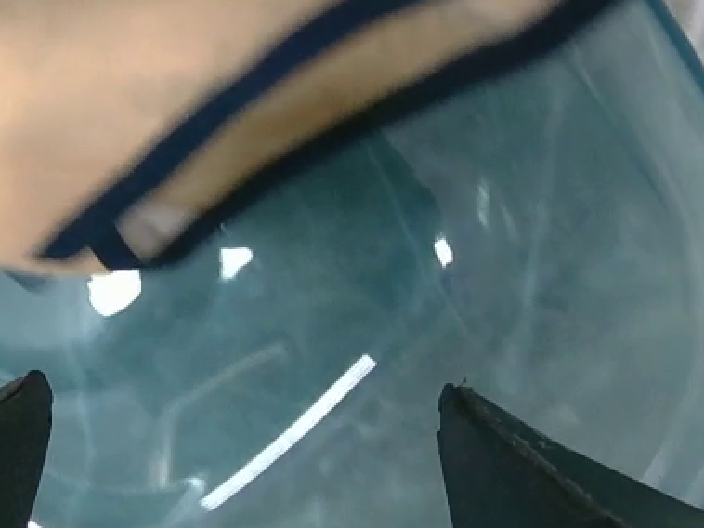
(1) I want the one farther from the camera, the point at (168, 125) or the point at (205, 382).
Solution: The point at (205, 382) is further.
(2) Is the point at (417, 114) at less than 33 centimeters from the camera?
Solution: Yes.
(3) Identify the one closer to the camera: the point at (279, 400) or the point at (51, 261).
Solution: The point at (51, 261) is closest.
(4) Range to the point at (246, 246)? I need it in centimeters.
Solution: Looks like 20.2 centimeters.
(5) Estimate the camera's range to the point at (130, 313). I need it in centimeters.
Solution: Approximately 20.8 centimeters.
